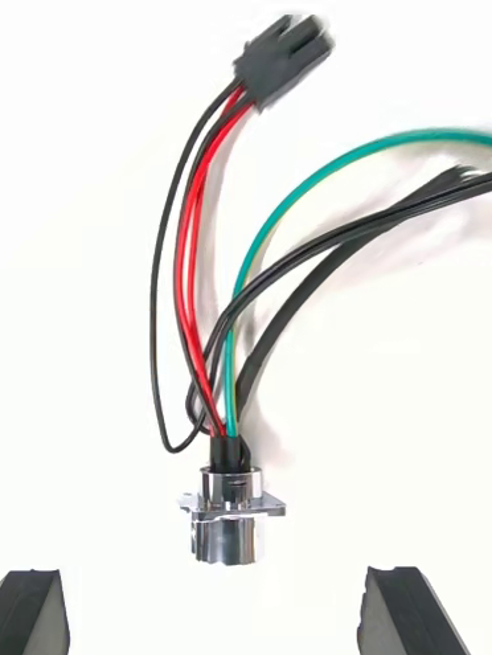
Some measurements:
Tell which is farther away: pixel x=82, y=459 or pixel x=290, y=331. pixel x=82, y=459
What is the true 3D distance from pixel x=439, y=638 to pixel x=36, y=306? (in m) 0.155
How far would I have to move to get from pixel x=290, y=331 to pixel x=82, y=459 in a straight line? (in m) 0.095
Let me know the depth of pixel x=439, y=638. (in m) 0.081
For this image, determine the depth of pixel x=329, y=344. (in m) 0.164
